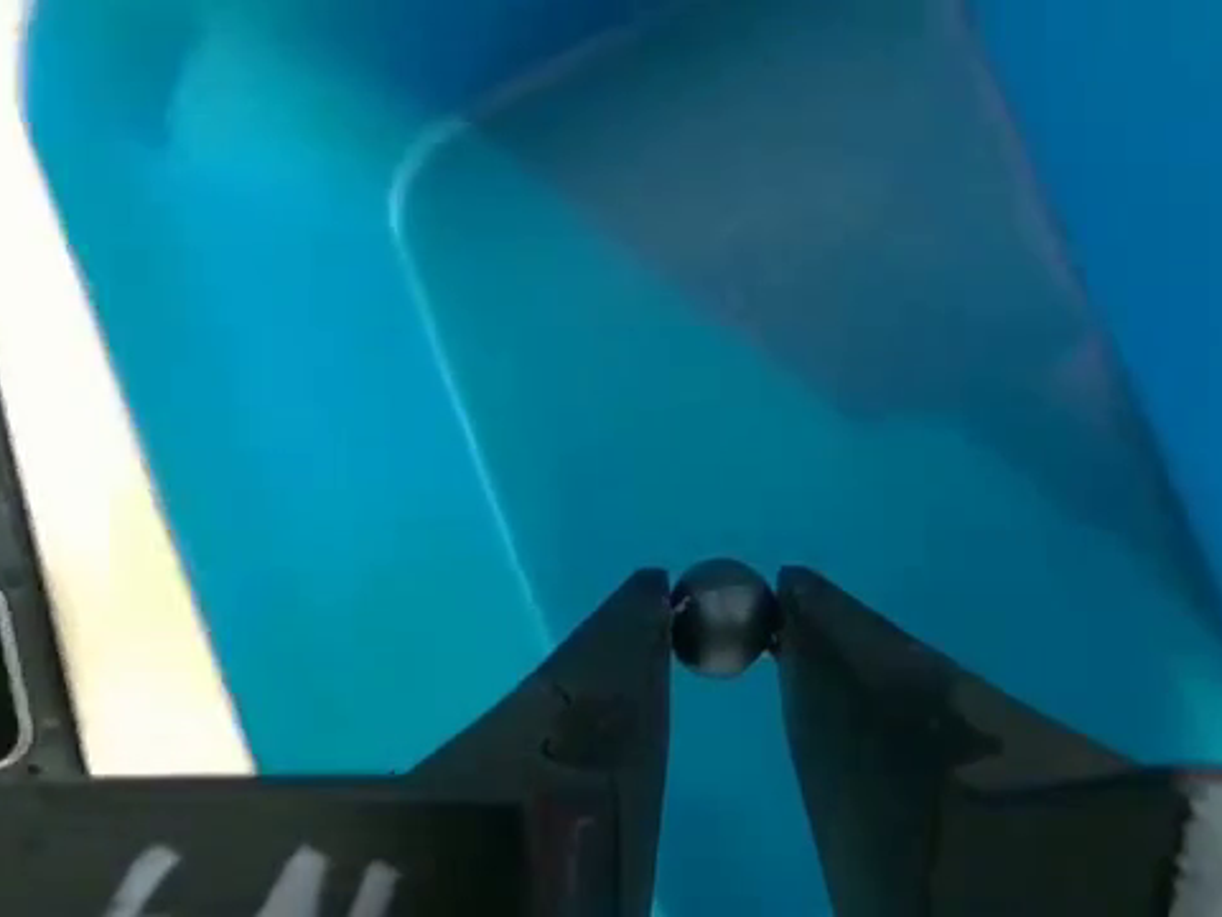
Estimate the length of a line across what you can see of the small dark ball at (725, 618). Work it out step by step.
Actual size ≈ 1.4 cm
Endpoints: (725, 559), (725, 676)
Size in the image = 676 − 559 = 117 px
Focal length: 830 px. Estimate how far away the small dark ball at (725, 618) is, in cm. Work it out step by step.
Distance from the camera = focal length × actual size / size in the image = 830 × 1.4 / 117 = 9.9 cm
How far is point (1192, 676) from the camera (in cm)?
13.0
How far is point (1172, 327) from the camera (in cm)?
11.1
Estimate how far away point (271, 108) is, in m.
0.13
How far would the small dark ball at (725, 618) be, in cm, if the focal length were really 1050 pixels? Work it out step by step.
Distance from the camera = focal length × actual size / size in the image = 1050 × 1.4 / 117 = 12.6 cm
